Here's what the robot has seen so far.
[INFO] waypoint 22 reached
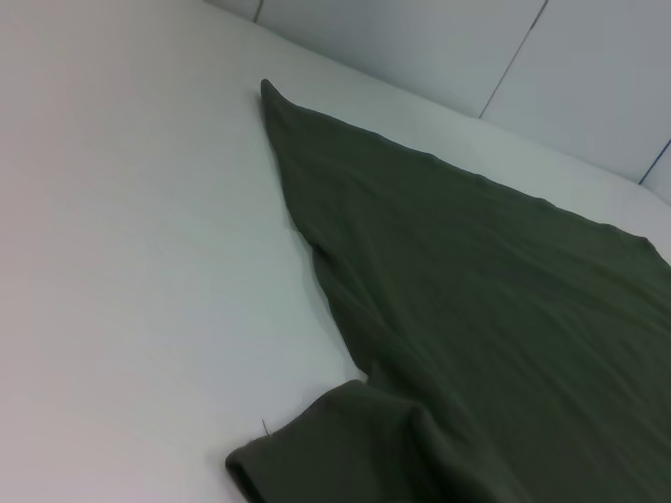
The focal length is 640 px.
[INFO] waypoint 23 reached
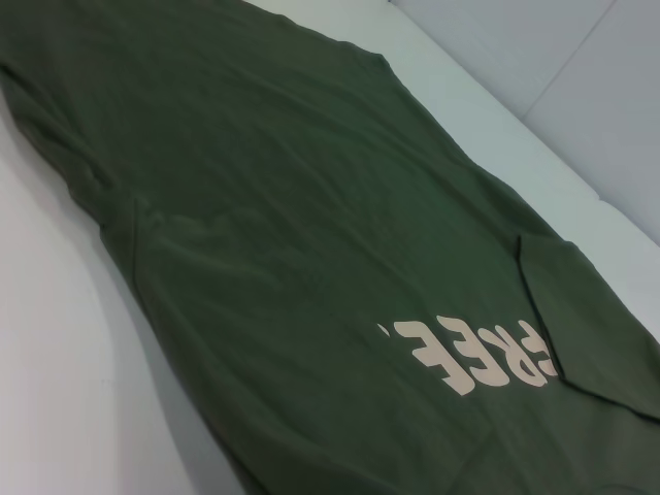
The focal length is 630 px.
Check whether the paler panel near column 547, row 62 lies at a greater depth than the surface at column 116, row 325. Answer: Yes.
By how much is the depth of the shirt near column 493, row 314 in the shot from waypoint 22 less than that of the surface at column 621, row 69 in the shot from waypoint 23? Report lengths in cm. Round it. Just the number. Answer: 50
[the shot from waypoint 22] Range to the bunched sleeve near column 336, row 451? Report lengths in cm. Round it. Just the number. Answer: 25
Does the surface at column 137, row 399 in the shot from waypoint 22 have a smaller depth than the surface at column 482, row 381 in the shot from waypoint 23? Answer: Yes.
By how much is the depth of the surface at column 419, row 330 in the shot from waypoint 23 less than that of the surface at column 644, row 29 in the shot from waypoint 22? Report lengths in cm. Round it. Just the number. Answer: 65
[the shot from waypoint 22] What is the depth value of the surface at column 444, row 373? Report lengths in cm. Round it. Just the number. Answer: 34
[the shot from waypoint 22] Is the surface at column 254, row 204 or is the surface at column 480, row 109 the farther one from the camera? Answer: surface at column 480, row 109
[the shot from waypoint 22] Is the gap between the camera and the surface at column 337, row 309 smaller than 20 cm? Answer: No.
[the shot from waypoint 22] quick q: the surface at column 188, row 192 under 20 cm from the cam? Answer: No.
